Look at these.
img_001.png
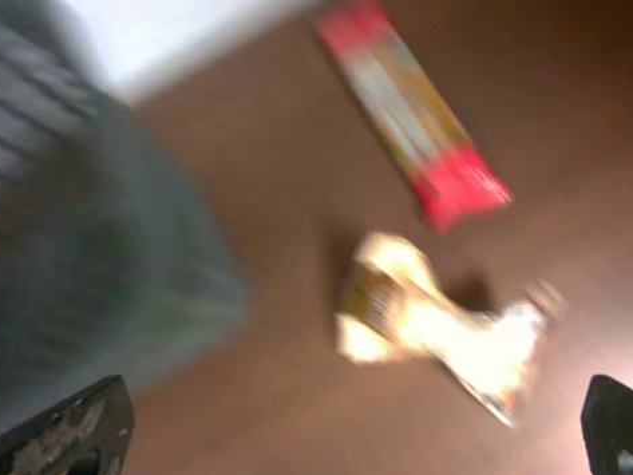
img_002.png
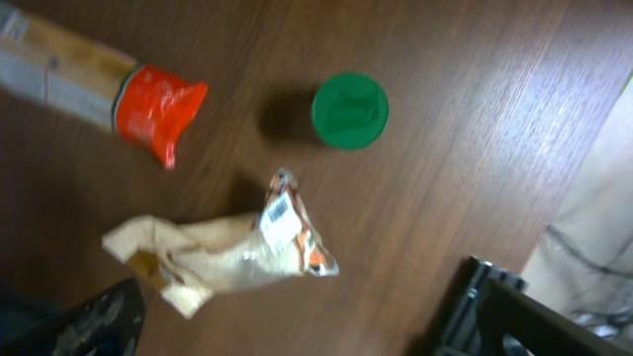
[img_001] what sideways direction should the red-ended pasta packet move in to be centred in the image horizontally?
Left.

